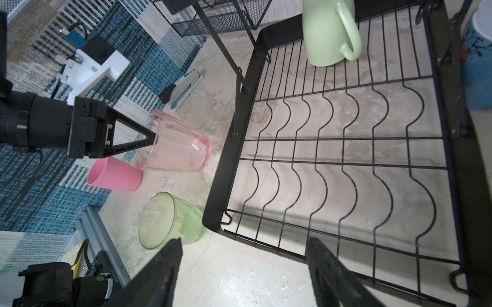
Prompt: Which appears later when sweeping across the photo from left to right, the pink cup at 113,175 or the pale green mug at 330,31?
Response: the pale green mug

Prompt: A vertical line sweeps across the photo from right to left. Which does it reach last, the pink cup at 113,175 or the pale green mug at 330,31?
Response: the pink cup

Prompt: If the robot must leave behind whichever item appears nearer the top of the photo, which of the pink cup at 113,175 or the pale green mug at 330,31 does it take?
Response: the pink cup

